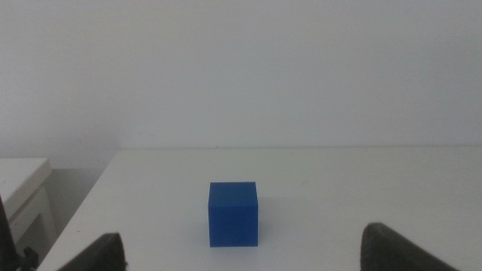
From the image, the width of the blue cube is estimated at 0.050 meters.
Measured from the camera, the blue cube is 0.417 meters away.
